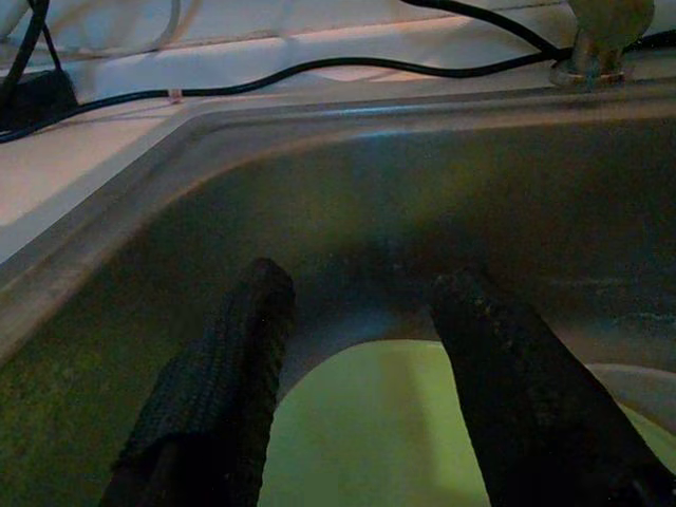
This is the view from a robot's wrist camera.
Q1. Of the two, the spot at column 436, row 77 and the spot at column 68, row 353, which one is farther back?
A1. The spot at column 436, row 77 is the more distant one.

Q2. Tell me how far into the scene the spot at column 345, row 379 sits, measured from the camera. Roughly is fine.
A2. The depth is 252 mm.

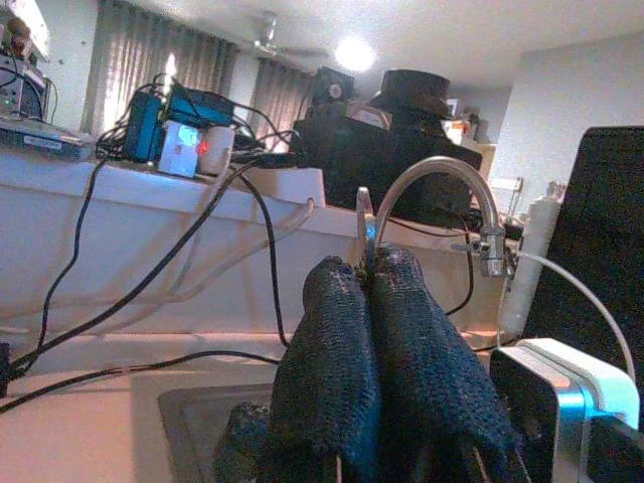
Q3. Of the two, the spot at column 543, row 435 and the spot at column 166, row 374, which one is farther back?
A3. The spot at column 166, row 374 is the more distant one.

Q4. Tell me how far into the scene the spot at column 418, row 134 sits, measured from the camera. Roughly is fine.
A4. The depth is 722 mm.

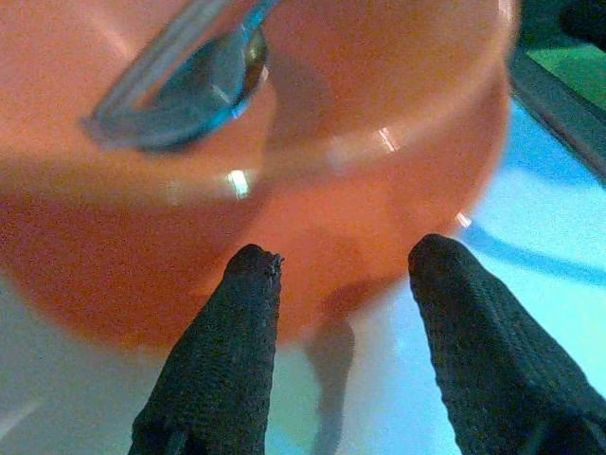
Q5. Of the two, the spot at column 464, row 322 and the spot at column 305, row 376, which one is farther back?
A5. The spot at column 305, row 376 is the more distant one.

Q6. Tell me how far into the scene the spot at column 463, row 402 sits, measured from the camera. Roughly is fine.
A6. The depth is 70 mm.

